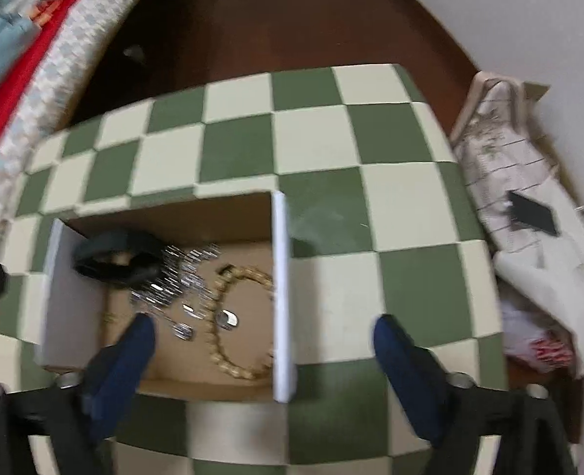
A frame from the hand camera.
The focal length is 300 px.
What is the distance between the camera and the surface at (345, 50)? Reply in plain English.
I'd estimate 96.6 cm.
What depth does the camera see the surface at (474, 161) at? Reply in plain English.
About 52.0 cm.
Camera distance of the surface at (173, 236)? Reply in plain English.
Roughly 21.9 cm from the viewpoint.
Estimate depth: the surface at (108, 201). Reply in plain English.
It's 26.9 cm away.
